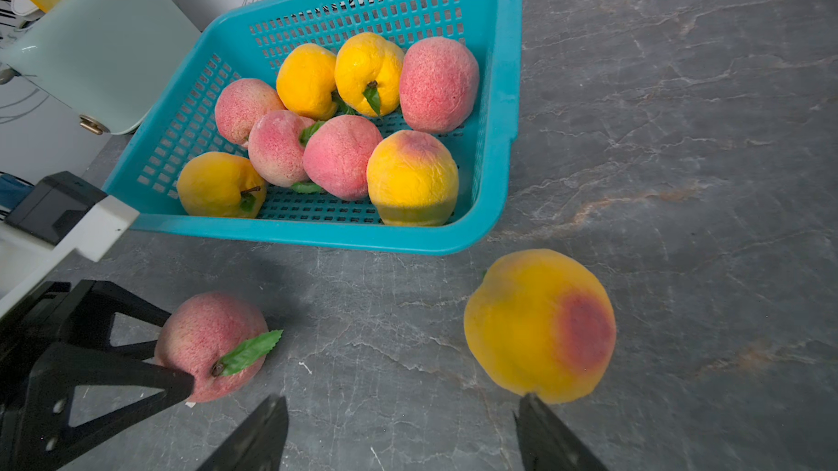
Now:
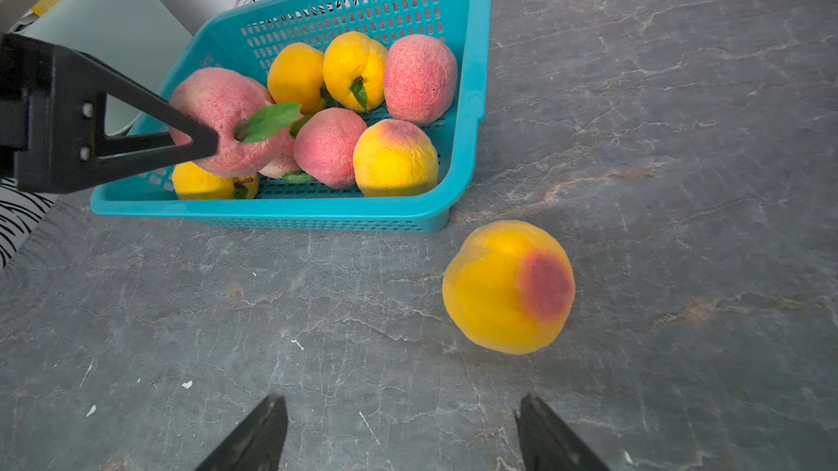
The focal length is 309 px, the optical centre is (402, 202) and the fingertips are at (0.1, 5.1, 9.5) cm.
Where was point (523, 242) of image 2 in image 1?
[560, 281]
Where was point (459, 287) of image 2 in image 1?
[485, 326]
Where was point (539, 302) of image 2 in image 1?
[578, 352]
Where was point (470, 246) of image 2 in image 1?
[496, 279]
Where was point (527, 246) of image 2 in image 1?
[565, 286]
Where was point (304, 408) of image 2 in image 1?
[312, 439]
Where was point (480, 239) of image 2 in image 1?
[508, 272]
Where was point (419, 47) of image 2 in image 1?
[439, 51]
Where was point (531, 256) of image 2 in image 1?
[569, 297]
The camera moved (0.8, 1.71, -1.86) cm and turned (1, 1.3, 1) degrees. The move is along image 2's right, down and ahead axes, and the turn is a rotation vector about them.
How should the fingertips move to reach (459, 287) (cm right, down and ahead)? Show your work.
Match in image 1: (485, 326)
Lens distortion: small
Without the rotation = (485, 326) rotated by (-1, -1.3, -1) degrees = (480, 330)
Parallax in y = 330 - 287 = 43 px
Pixels from centre = 330 - 202 = 128 px
Depth = (focal length * move down - pixels from centre * move ahead) / parallax = (309 * 1.71 - 128 * (-1.86)) / 43 = (528.39 - (-238.08)) / 43 = 766.47 / 43 = 17.8 cm
Right of the camera ≈ 3.3 cm
Down from the camera ≈ 4.5 cm
Offset = (right, down, depth) - fingertips = (3.3, 4.5, 17.8) - (0.1, 5.1, 9.5) = (3.2, -0.6, 8.3) cm
Between the fingers? no
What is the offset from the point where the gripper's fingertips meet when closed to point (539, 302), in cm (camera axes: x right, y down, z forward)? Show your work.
Match in image 1: (578, 352)
Lens distortion: small
Without the rotation = (578, 352) rotated by (-1, -1.3, -1) degrees = (573, 354)
Parallax in y = 354 - 302 = 52 px
Pixels from centre = 354 - 202 = 152 px
Depth = (focal length * move down - pixels from centre * move ahead) / parallax = (309 * 1.71 - 152 * (-1.86)) / 52 = (528.39 - (-282.72)) / 52 = 811.11 / 52 = 15.6 cm
Right of the camera ≈ 6.9 cm
Down from the camera ≈ 4.7 cm
Offset = (right, down, depth) - fingertips = (6.9, 4.7, 15.6) - (0.1, 5.1, 9.5) = (6.8, -0.4, 6.1) cm
Between the fingers? no
